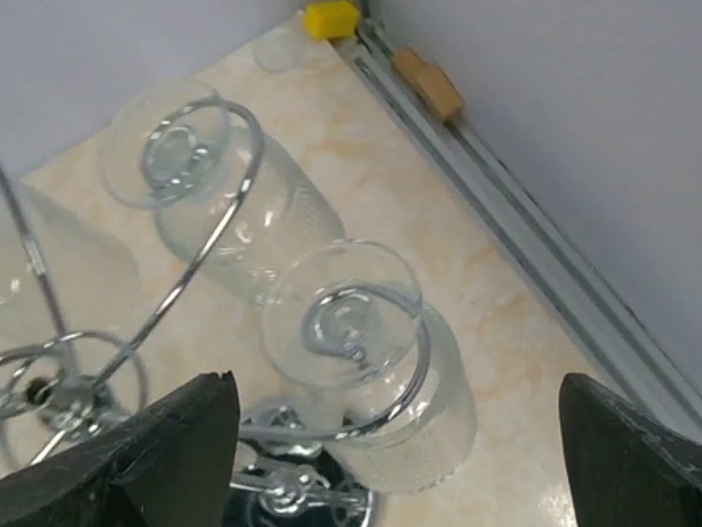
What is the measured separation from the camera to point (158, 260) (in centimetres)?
64.3

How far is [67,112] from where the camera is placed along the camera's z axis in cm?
67.8

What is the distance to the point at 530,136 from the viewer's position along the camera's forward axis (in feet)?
1.888

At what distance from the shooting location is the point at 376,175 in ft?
2.093

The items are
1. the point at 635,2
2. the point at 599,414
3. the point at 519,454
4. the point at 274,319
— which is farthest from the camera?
the point at 519,454

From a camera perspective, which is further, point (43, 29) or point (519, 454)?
point (43, 29)

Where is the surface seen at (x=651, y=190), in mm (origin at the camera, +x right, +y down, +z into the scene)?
(206, -50, 455)

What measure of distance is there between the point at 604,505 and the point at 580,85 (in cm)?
40.4

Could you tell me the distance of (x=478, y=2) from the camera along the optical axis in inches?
20.77

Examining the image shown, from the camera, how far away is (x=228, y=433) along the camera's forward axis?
13.9 centimetres

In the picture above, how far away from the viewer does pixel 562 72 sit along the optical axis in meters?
0.472

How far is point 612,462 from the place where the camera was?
0.105 meters

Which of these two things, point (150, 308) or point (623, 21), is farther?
point (150, 308)

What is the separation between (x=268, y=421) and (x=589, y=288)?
29.0 cm

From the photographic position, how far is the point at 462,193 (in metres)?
0.620

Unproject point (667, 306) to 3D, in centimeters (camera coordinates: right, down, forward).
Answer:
(25.1, 3.4, 52.3)

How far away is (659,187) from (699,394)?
0.199 meters

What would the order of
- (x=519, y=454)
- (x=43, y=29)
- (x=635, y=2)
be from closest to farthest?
(x=635, y=2), (x=519, y=454), (x=43, y=29)

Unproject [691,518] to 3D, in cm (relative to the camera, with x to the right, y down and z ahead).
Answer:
(4.0, 3.0, 7.5)

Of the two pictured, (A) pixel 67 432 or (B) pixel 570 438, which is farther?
(A) pixel 67 432

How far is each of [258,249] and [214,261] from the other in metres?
0.019

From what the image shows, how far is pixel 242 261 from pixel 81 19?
16.56 inches

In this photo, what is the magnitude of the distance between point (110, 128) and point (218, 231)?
50.1cm
